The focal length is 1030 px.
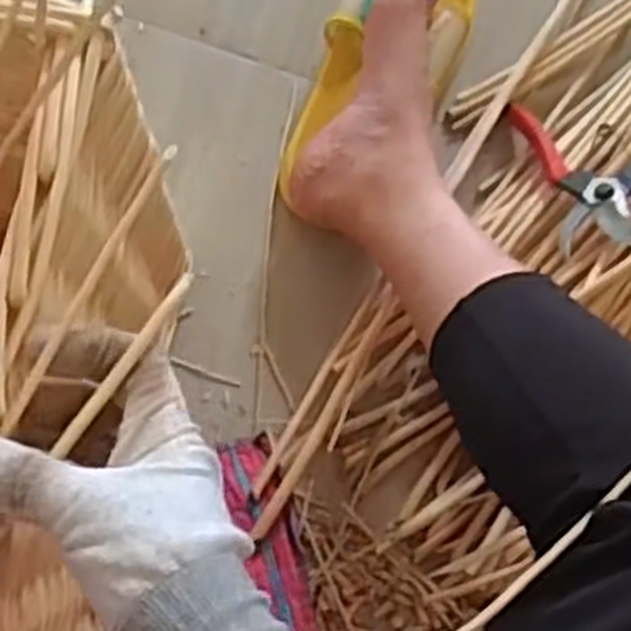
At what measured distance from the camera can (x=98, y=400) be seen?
16.27 inches

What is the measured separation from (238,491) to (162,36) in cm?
35.9

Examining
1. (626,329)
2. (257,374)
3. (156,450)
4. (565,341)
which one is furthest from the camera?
(257,374)

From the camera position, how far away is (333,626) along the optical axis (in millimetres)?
743

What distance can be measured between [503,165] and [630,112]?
0.344 feet

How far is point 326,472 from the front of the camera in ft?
2.489

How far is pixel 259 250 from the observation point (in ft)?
2.612

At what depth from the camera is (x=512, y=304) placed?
0.596 m

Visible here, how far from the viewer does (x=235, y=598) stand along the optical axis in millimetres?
357

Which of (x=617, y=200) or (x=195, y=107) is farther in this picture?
(x=195, y=107)

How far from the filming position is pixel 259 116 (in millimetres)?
821

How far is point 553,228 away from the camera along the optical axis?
0.751m

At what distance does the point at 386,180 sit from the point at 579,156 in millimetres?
159

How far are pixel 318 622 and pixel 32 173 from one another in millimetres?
445

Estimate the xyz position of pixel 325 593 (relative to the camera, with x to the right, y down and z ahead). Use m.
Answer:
(0.007, 0.205, 0.746)

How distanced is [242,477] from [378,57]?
31.4 centimetres

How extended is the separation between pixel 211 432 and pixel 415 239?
0.708ft

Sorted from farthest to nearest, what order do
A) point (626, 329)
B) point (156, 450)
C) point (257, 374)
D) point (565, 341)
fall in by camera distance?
1. point (257, 374)
2. point (626, 329)
3. point (565, 341)
4. point (156, 450)

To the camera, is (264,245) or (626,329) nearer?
(626,329)

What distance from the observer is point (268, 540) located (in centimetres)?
73.3

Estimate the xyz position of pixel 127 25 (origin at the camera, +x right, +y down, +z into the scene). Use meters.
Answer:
(-0.145, -0.223, 0.829)

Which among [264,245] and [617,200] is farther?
[264,245]

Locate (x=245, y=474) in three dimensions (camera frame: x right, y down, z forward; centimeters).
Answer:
(-5.1, 11.5, 74.1)
